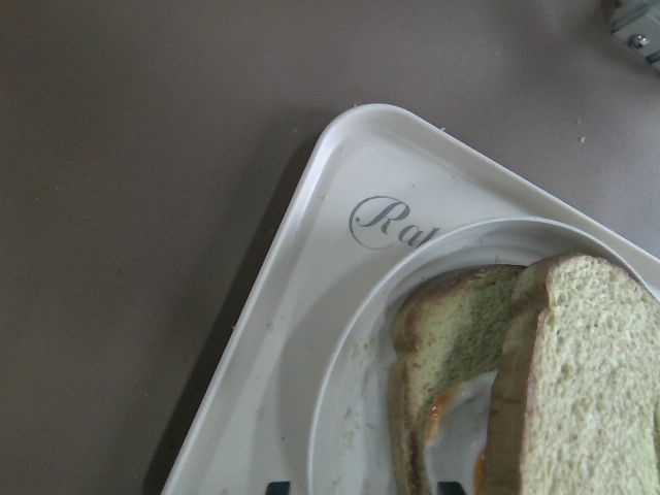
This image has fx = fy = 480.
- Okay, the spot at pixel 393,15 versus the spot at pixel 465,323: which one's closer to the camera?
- The spot at pixel 465,323.
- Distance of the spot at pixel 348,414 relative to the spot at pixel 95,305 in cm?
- 10.8 cm.
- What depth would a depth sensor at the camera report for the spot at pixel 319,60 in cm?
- 22.1 cm.
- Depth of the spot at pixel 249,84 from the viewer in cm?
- 21.1 cm.
